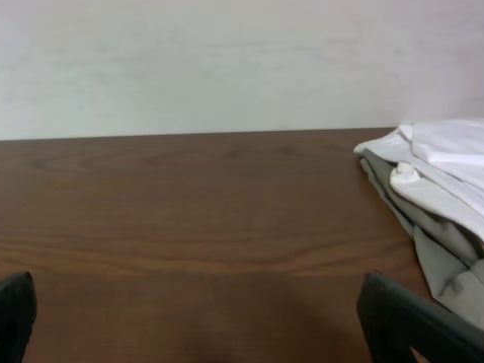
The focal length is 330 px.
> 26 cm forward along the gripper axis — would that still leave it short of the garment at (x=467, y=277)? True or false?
False.
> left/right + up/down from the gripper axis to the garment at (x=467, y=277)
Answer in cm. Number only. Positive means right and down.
+21.6, +10.8
